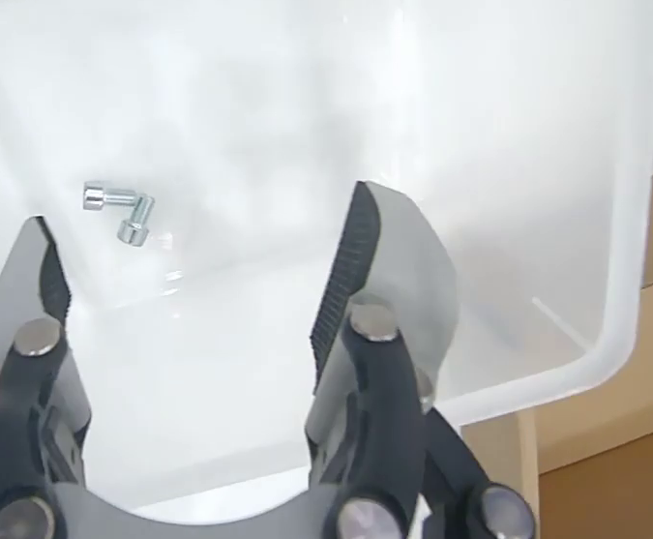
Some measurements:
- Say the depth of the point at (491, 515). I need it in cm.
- 7.9 centimeters.
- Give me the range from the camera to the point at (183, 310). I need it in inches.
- 8.5 inches.
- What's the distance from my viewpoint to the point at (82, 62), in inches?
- 6.0 inches.
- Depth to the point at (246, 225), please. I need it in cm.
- 20.7 centimeters.
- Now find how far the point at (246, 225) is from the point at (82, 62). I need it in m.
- 0.097 meters.
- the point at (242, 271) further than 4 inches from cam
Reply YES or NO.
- YES.
